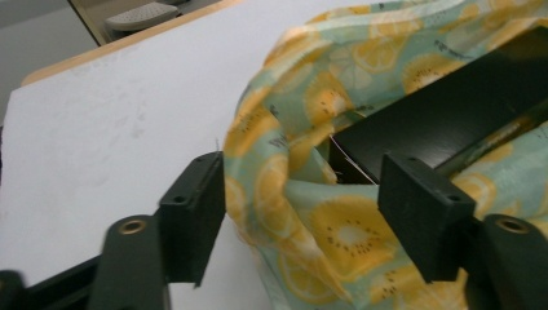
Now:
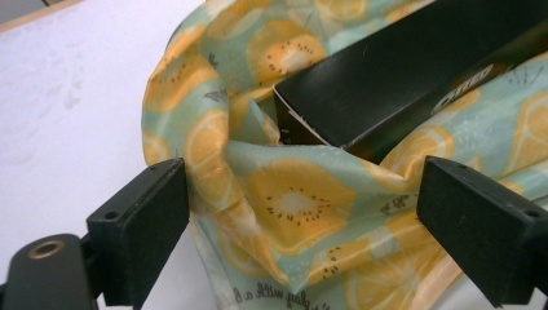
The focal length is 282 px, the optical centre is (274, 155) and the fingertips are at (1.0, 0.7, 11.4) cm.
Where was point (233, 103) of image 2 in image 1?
[292, 147]
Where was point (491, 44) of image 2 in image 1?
[518, 107]
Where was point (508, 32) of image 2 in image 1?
[533, 97]
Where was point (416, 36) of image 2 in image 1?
[452, 97]
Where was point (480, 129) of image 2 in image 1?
[517, 177]
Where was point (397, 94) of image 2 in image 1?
[439, 148]
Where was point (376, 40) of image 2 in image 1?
[416, 99]
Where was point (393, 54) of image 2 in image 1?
[432, 113]
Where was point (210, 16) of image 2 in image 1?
[273, 78]
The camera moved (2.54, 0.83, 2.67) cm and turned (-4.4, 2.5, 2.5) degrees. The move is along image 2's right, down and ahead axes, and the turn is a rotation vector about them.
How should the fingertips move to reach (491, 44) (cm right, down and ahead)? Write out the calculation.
Match in image 1: (518, 107)
Lens distortion: small
Without the rotation = (518, 107) rotated by (4.4, -2.5, -2.5) degrees = (498, 76)
Disparity in y = 76 - 44 = 32 px
Pixels from centre = 76 - 155 = -79 px
Depth = (focal length * move down - pixels from centre * move ahead) / disparity = (282 * 0.83 - (-79) * 2.67) / 32 = (234.06 - (-210.93)) / 32 = 444.99 / 32 = 13.9 cm
Right of the camera ≈ 10.9 cm
Down from the camera ≈ -5.5 cm
Offset = (right, down, depth) - fingertips = (10.9, -5.5, 13.9) - (1.0, 0.7, 11.4) = (9.9, -6.2, 2.5) cm
Between the fingers? no
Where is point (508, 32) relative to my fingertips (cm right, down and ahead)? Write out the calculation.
Match in image 1: (533, 97)
Lens distortion: small
Without the rotation = (533, 97) rotated by (4.4, -2.5, -2.5) degrees = (513, 66)
Disparity in y = 66 - 32 = 34 px
Pixels from centre = 66 - 155 = -89 px
Depth = (focal length * move down - pixels from centre * move ahead) / disparity = (282 * 0.83 - (-89) * 2.67) / 34 = (234.06 - (-237.63)) / 34 = 471.69 / 34 = 13.9 cm
Right of the camera ≈ 11.7 cm
Down from the camera ≈ -6.1 cm
Offset = (right, down, depth) - fingertips = (11.7, -6.1, 13.9) - (1.0, 0.7, 11.4) = (10.7, -6.8, 2.5) cm
Between the fingers? no
